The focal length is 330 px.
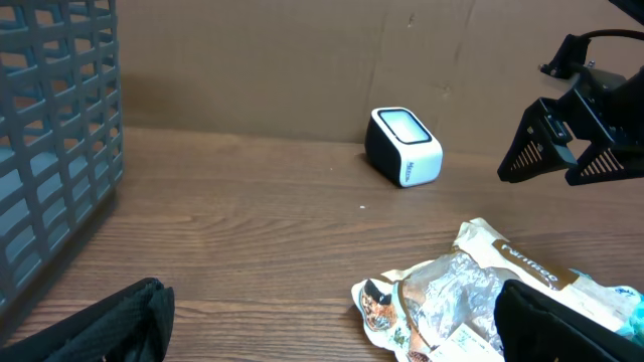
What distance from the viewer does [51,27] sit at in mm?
220

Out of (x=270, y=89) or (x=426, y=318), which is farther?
(x=270, y=89)

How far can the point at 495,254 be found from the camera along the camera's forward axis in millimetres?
322

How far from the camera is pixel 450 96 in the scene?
2.016 ft

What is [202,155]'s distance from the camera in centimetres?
52.5

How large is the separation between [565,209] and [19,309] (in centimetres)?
67.7

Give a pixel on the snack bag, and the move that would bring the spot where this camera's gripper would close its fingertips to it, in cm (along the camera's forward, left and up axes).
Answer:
[443, 303], offset (18.1, -10.3, -6.9)

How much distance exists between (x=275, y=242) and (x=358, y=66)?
14.27 inches

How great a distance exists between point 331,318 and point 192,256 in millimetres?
153

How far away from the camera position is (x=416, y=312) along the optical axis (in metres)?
0.28

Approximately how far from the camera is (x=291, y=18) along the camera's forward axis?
0.53m

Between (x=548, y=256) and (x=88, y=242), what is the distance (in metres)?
0.53

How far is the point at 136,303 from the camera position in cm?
8.1

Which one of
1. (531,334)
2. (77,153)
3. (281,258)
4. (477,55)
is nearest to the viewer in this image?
(531,334)

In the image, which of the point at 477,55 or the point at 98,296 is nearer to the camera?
the point at 98,296

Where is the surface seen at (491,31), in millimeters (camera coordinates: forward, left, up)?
(561, -291, 261)

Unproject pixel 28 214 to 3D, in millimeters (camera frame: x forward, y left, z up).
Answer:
(226, 206, -23)

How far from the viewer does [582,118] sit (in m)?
0.28
